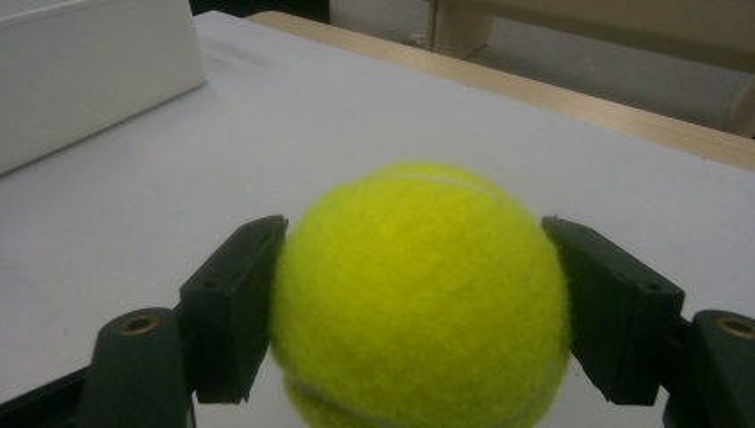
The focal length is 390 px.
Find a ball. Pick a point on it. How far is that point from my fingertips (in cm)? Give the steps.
Where the fingertips would meet: at (407, 236), depth ≈ 11.2 cm
Ball: at (421, 312), depth ≈ 7.1 cm
Forward = object depth - fingertip depth = 7.1 - 11.2 = -4.1 cm
Right of the fingertips ≈ -0.1 cm
Down from the fingertips ≈ 1.2 cm
Total distance = √(forward² + right² + down²) = √((-4.1)² + (-0.1)² + 1.2²) = 4.3 cm
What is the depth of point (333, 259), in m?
0.078
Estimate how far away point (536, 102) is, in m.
0.392
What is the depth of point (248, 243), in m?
0.084
